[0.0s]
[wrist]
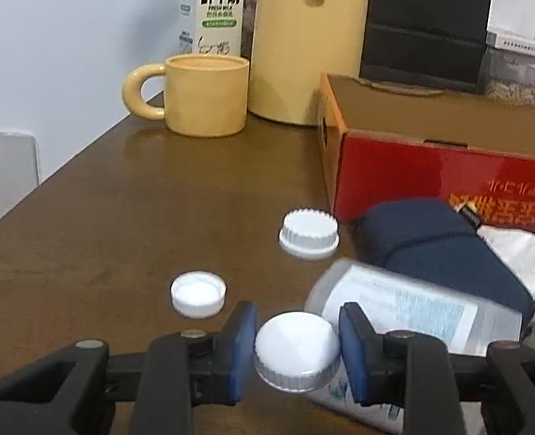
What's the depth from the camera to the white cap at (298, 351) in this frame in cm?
13.1

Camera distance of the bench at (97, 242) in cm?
31.8

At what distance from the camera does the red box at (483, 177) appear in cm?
33.7

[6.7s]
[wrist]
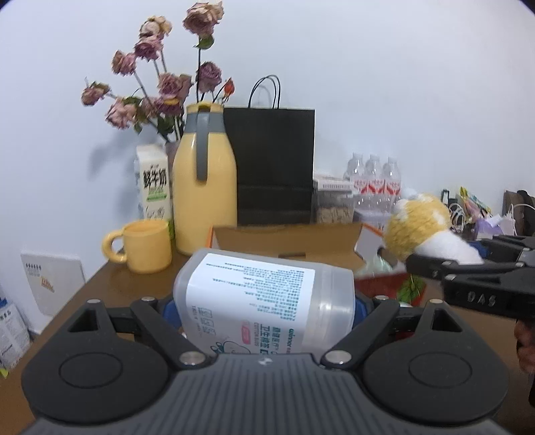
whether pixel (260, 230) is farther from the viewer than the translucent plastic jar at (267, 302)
Yep.

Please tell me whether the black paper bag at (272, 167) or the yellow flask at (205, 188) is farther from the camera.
black paper bag

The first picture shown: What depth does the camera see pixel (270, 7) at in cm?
53.1

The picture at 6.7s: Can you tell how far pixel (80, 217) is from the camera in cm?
71.5

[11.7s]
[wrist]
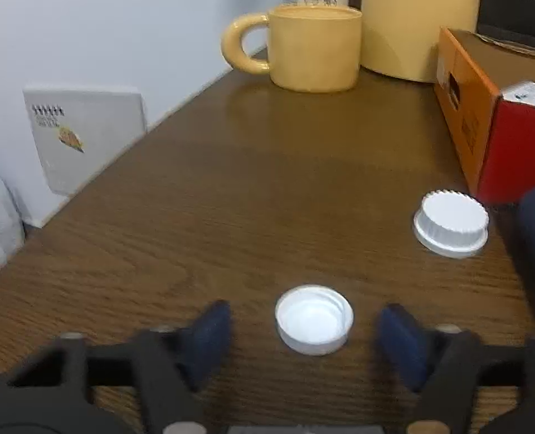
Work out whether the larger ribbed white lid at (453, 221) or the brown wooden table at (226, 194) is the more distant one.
brown wooden table

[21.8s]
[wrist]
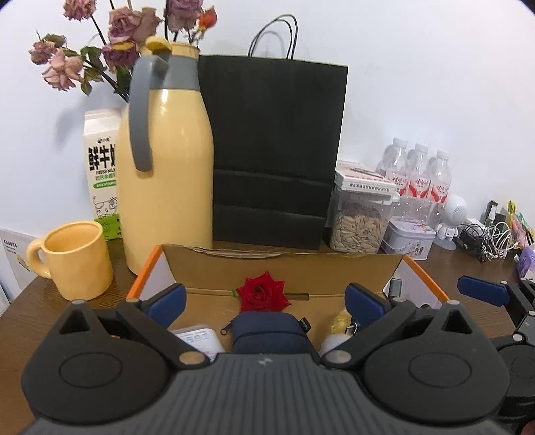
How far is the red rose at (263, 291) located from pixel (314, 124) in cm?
26.5

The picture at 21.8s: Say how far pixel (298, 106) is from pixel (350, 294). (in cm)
32.6

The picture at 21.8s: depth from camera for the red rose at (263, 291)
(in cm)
28.1

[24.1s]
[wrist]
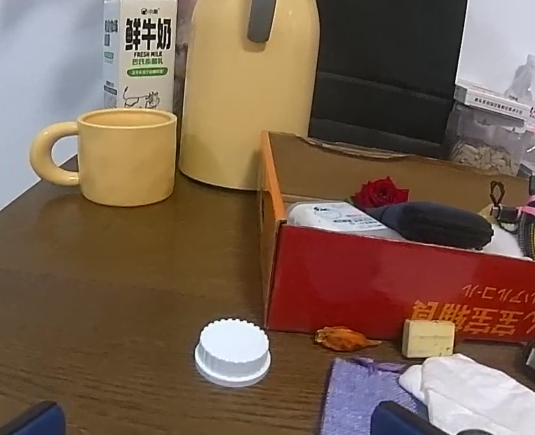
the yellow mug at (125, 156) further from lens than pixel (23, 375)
Yep.

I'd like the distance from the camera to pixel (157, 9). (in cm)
52.7

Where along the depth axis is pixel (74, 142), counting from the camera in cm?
74.8

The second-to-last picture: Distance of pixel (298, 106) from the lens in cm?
36.5

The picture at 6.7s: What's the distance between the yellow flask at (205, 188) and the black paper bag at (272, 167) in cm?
21.2

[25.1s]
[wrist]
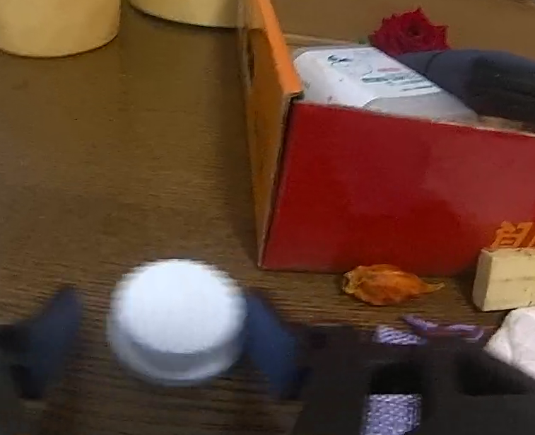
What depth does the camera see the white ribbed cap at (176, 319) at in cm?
14.7

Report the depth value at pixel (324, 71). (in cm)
23.9

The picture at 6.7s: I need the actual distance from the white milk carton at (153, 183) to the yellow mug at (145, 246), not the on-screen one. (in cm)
19.4

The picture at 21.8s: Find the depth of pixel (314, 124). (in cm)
37.1

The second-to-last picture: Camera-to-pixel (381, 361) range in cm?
26.4

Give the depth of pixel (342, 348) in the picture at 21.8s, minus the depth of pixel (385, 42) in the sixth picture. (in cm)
-27.9

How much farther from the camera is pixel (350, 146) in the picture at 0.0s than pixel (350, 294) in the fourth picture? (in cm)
20.2

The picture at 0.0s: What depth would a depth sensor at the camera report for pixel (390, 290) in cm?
18.2

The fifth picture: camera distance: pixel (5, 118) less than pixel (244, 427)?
Nope.

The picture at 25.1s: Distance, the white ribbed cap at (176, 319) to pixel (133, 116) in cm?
14.9

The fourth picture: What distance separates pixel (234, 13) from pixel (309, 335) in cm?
58.7

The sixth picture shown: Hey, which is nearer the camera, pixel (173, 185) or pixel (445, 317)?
pixel (445, 317)

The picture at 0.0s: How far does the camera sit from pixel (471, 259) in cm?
25.3

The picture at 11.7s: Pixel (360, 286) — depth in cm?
18.8

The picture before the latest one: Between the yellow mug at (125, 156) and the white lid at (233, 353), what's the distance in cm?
24.3

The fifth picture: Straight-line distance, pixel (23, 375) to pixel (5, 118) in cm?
67.7

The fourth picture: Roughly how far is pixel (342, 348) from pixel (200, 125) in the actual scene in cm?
28.9

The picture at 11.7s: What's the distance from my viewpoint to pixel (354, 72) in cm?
40.4

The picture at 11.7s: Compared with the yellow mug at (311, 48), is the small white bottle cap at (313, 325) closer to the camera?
Yep.

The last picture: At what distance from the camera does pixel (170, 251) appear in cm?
19.6

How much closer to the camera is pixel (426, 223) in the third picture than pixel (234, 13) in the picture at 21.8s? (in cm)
17.8

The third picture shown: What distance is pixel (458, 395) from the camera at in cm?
6.8

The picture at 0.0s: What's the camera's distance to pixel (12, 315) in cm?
24.3

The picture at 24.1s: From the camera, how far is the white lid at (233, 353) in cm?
23.7

